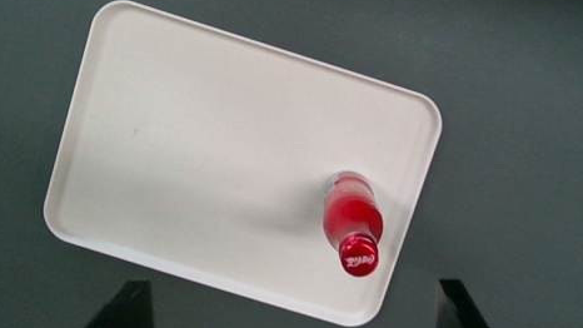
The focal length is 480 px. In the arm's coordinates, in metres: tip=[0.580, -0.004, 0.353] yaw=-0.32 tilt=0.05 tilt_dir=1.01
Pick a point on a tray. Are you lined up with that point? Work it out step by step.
Tray: pixel (190, 160)
Where the gripper would land: (308, 144)
Offset right in the picture ≈ -0.125 m
Offset up in the picture ≈ -0.015 m
Picture right, in the arm's axes = (cos(yaw), sin(yaw)) = (cos(-0.32), sin(-0.32)) = (0.949, -0.315)
Picture up, in the arm's axes = (-sin(yaw), cos(yaw)) = (0.315, 0.949)
Move = offset right × picture right + offset up × picture up = -0.125 × (0.949, -0.315) + (-0.015) × (0.315, 0.949) = (-0.123, 0.025) m
New position = tip + move = (0.580, -0.004) + (-0.123, 0.025) = (0.457, 0.021) m
Distance to move = √((-0.123)² + 0.025²) = 0.126 m
Lined up (within 0.02 m)? 0.126 ≥ 0.02, so no
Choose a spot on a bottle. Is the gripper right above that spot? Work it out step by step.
Bottle: pixel (350, 222)
Where the gripper would land: (308, 144)
Offset right in the picture ≈ 0.035 m
Offset up in the picture ≈ -0.045 m
Picture right, in the arm's axes = (cos(yaw), sin(yaw)) = (cos(-0.32), sin(-0.32)) = (0.949, -0.315)
Picture up, in the arm's axes = (-sin(yaw), cos(yaw)) = (0.315, 0.949)
Move = offset right × picture right + offset up × picture up = 0.035 × (0.949, -0.315) + (-0.045) × (0.315, 0.949) = (0.019, -0.054) m
New position = tip + move = (0.580, -0.004) + (0.019, -0.054) = (0.599, -0.058) m
Distance to move = √(0.019² + (-0.054)²) = 0.057 m
Lined up (within 0.02 m)? 0.057 ≥ 0.02, so no
